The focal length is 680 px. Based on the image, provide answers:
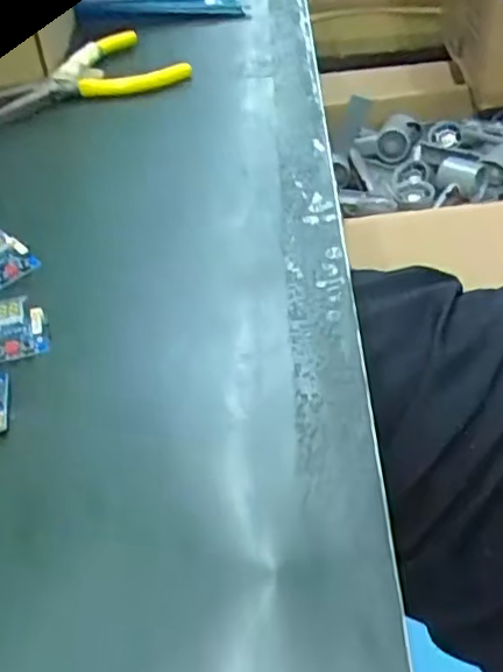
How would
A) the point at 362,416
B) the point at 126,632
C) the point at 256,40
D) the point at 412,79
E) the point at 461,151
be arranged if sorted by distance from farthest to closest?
the point at 412,79 > the point at 461,151 > the point at 256,40 > the point at 362,416 > the point at 126,632

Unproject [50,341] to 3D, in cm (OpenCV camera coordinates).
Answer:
(-8.6, 0.2, 28.9)

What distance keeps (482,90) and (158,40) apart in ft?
2.45

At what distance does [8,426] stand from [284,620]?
0.12 metres

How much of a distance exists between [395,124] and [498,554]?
96.6 centimetres

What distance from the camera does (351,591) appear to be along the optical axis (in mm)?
201

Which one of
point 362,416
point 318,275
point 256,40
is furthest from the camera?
point 256,40

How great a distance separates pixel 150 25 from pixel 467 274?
666mm

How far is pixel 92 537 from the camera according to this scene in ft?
0.74

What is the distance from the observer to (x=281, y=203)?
13.96 inches

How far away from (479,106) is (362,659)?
1.17m

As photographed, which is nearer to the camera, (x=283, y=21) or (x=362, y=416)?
(x=362, y=416)

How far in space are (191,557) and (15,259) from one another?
18.5 cm

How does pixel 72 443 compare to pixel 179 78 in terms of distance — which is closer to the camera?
pixel 72 443

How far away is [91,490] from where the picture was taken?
9.47 inches

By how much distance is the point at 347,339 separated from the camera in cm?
27.8

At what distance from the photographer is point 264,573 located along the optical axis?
0.21 meters

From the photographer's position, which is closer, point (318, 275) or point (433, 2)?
point (318, 275)

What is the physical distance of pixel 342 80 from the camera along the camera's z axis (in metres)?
1.43

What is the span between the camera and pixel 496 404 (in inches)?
12.52

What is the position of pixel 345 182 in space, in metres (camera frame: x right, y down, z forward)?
(0.158, -0.260, 1.142)

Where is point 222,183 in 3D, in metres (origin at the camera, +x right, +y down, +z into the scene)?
(-0.016, -0.085, 0.376)

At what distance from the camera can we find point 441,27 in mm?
1524
